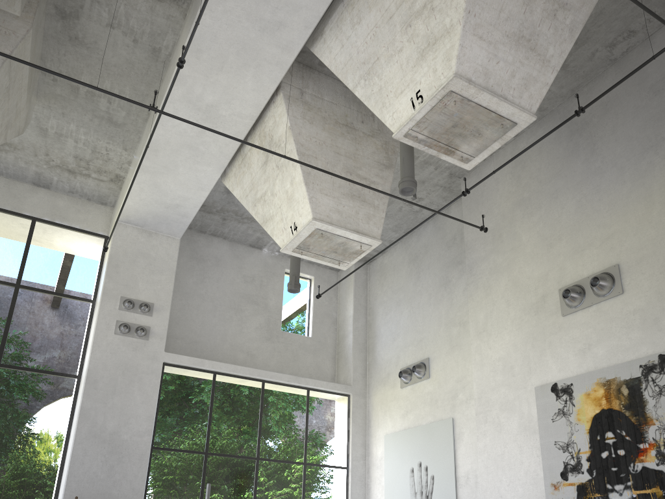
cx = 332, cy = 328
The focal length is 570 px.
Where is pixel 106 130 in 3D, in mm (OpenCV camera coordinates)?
(-4231, -3699, 10665)

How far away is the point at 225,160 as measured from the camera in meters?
10.2

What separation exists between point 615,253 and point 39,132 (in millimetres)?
10278

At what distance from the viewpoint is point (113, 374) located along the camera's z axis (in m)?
11.2

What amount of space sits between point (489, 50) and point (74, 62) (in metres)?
6.77

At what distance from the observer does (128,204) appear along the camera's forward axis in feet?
38.1

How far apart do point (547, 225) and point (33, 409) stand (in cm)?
2530

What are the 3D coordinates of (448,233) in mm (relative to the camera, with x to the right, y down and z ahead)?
(2538, -2086, 12489)

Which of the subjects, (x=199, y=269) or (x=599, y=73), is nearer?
(x=599, y=73)

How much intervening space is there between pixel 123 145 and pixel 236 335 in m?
4.86

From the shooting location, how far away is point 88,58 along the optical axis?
29.8 feet

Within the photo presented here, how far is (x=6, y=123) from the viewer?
802 cm

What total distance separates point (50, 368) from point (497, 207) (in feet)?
81.8

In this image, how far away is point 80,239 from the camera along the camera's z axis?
27226 mm

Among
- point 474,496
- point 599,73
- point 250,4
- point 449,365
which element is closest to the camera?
point 250,4

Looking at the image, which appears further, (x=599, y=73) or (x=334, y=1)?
(x=599, y=73)

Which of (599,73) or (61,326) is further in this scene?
(61,326)

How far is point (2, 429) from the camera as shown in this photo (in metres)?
23.4

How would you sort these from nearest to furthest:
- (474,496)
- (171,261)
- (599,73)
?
(599,73) < (474,496) < (171,261)

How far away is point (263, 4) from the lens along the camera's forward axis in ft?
23.7

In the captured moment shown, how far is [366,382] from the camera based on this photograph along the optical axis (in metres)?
14.2

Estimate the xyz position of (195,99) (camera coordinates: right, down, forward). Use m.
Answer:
(-2.12, -3.55, 8.81)

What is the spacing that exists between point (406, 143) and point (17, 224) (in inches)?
932
